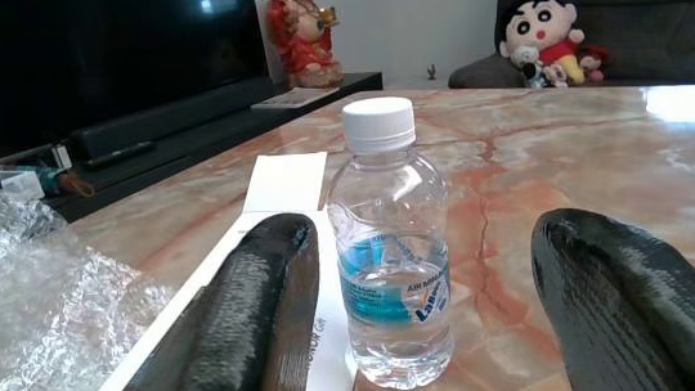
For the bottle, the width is 2in.
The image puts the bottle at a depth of 9in.
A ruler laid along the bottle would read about 5in.
